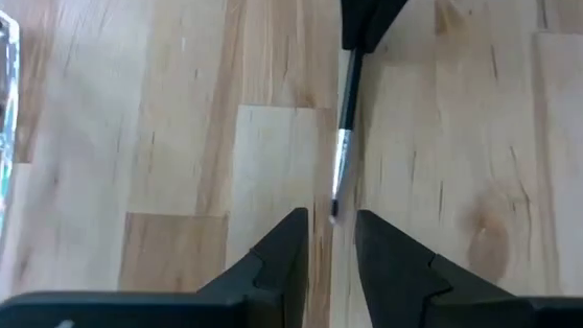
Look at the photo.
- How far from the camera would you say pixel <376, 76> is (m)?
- 0.151 m
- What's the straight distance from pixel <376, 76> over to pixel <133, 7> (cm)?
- 11.8 cm
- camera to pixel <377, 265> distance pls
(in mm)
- 83 mm
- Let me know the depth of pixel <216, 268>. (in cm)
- 14.1 cm
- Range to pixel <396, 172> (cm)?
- 14.3 cm
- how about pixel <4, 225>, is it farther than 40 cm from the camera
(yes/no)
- no
